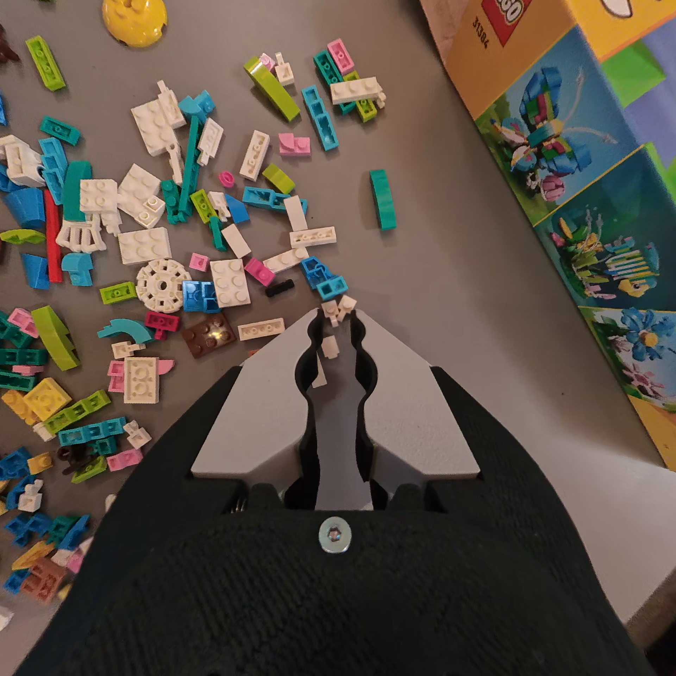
how far away is the teal curved brick @ (382, 199) from the lego box @ (585, 183)
A: 4 cm
B: 9 cm
C: 6 cm
D: 2 cm
Answer:
B
I'd like the distance from the camera to the yellow dome @ (133, 22).
A: 14 cm
B: 3 cm
C: 7 cm
Answer:
A
Given the teal curved brick @ (382, 199) and the spot at (272, 461), return the one farther from the camera.
A: the spot at (272, 461)
B: the teal curved brick @ (382, 199)
Answer:
B
What's the 3D distance the white wheel @ (162, 285) to the yellow dome @ (133, 22)?
A: 13 cm
B: 27 cm
Answer:
A
what depth is the spot at (64, 177) at
A: 29 cm
B: 58 cm
C: 15 cm
D: 7 cm
Answer:
C
Distance of the lego box @ (585, 183) from the lens?
A: 19 cm
B: 12 cm
Answer:
B
